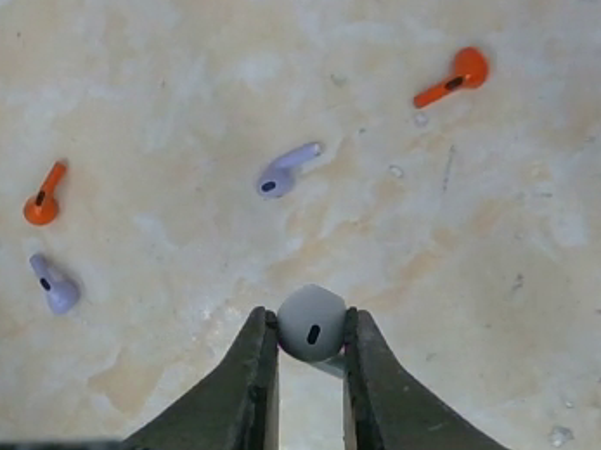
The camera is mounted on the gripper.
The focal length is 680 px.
i need the depth for the point at x=9, y=395
Roughly is fine.
35 centimetres
Distance of the point at x=238, y=90 relative to the white earbud at x=310, y=319? Roughly is fine.
19 centimetres
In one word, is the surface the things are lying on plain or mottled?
Mottled
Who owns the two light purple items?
I can't tell from the photo who owns them.
Tell me the distance from the viewpoint to the white earbud at x=310, y=319. Roughly is fine.
14 centimetres
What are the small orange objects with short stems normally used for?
listening to audio
Could you work out the distance between the point at x=445, y=284 and the point at x=201, y=0? Roughly is fine.
17 centimetres
